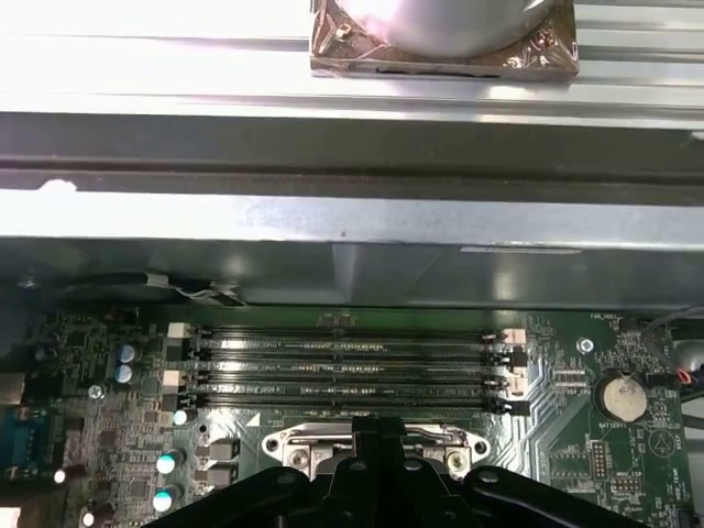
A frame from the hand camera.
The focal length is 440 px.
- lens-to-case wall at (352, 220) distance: 6.3 centimeters.
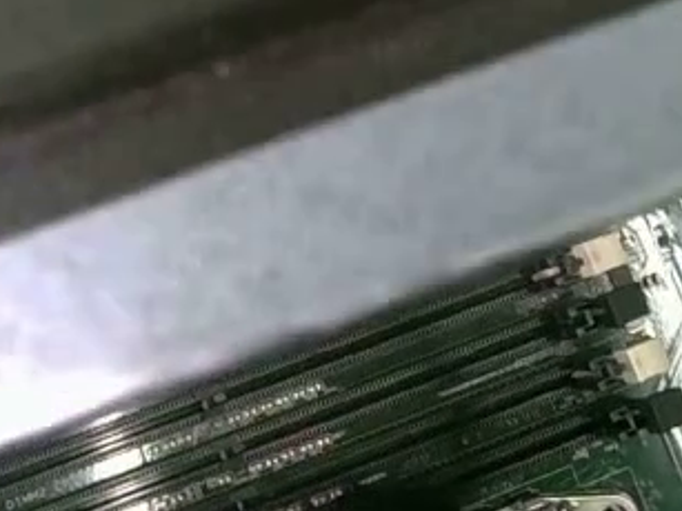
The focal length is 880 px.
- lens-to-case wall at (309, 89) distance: 3.1 centimeters.
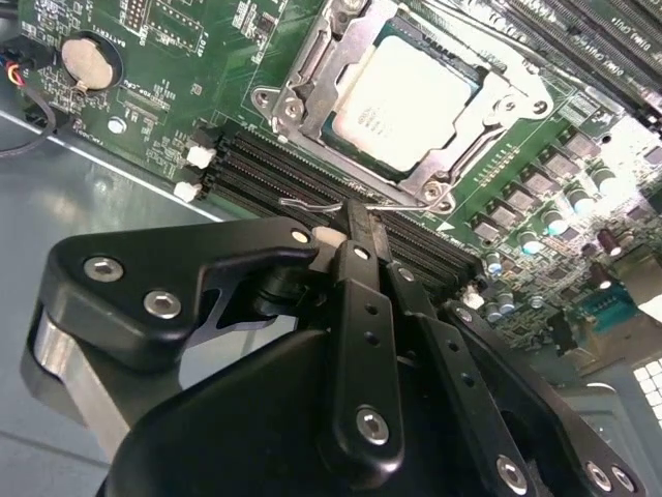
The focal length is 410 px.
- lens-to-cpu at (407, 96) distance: 15.5 centimeters.
